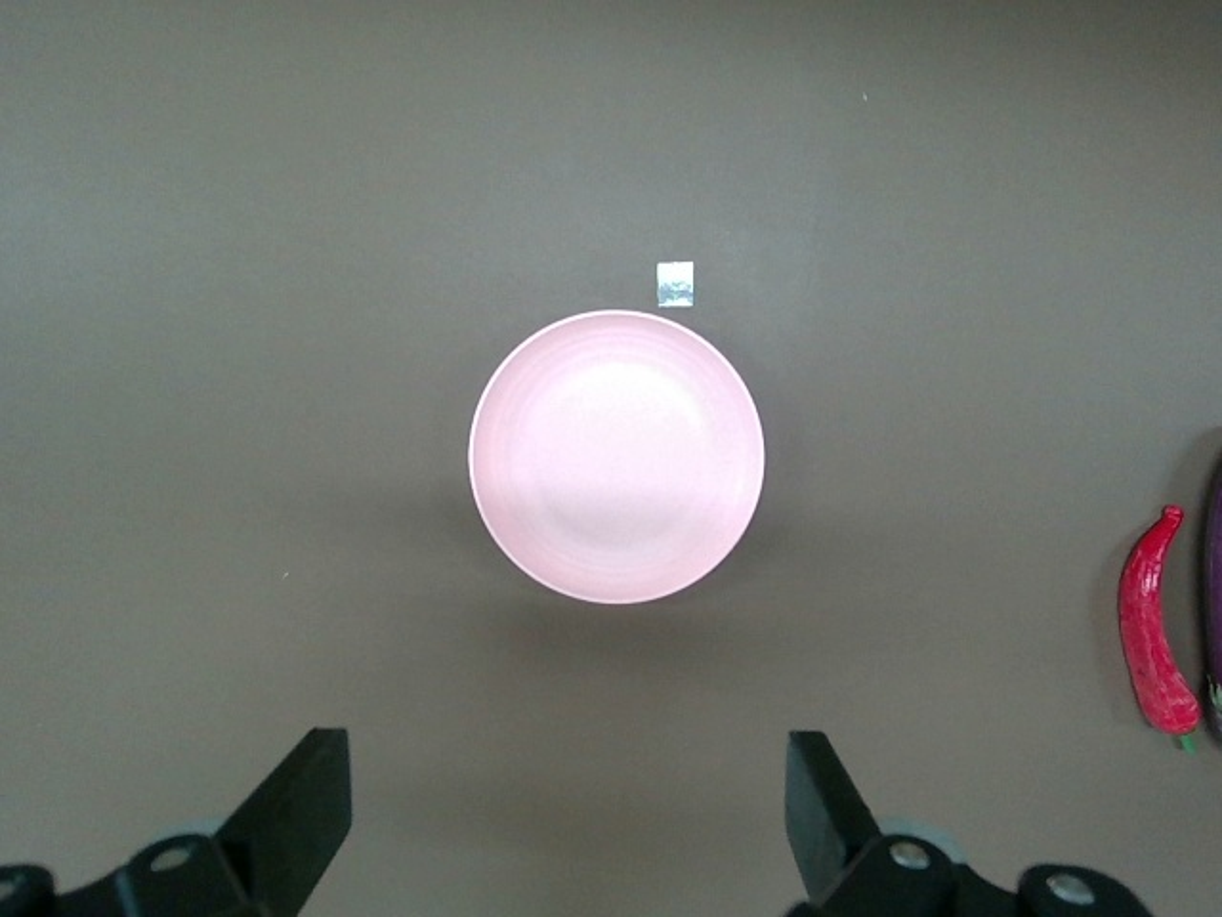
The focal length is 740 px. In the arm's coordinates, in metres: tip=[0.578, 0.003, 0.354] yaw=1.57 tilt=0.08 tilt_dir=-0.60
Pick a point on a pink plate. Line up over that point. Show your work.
Pink plate: at (617, 453)
Spot straight below the gripper: (624, 479)
Error right in the picture ≈ -0.005 m
Error up in the picture ≈ 0.018 m
Picture right, in the arm's axes = (cos(yaw), sin(yaw)) = (cos(1.57), sin(1.57)) = (0.001, 1.000)
Picture up, in the arm's axes = (-sin(yaw), cos(yaw)) = (-1.000, 0.001)
Move = error right × picture right + error up × picture up = -0.005 × (0.001, 1.000) + 0.018 × (-1.000, 0.001) = (-0.018, -0.005) m
Target = tip + move = (0.578, 0.003) + (-0.018, -0.005) = (0.560, -0.002) m
Distance to move = √((-0.018)² + (-0.005)²) = 0.019 m
Lined up to begin with (within 0.02 m)? 0.019 < 0.02, so yes
